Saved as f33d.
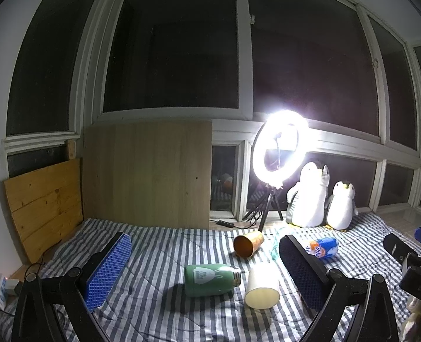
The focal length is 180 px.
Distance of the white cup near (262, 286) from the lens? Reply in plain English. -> Around 302 mm.
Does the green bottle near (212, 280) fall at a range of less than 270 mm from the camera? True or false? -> false
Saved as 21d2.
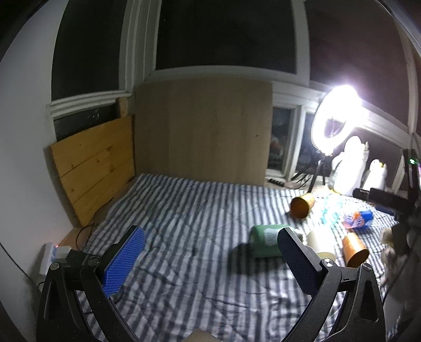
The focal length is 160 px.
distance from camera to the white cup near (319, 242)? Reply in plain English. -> Maybe 295 mm.
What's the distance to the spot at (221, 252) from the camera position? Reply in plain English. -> It's roughly 364 mm from the lens.
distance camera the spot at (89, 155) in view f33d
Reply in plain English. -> Its depth is about 675 mm.
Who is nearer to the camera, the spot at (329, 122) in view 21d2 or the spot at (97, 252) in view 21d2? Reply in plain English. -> The spot at (97, 252) in view 21d2 is closer to the camera.
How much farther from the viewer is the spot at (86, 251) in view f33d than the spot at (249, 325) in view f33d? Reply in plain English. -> Roughly 178 mm farther from the camera.
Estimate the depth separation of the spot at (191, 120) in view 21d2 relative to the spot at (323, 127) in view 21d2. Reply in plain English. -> 177 mm.
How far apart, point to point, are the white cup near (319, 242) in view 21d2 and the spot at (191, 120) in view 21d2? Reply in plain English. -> Around 591 mm.
